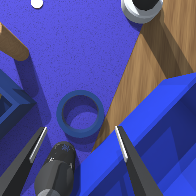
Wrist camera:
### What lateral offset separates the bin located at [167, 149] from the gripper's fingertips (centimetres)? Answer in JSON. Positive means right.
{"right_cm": 19.2}

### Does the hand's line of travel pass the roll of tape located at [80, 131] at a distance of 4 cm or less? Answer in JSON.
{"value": false}

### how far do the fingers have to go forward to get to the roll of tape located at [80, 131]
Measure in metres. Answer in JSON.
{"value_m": 0.076}

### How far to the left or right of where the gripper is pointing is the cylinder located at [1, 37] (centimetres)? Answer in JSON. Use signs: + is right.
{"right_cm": -11.7}

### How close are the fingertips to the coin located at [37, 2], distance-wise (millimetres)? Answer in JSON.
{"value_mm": 287}

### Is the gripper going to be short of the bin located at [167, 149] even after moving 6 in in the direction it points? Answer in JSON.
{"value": false}

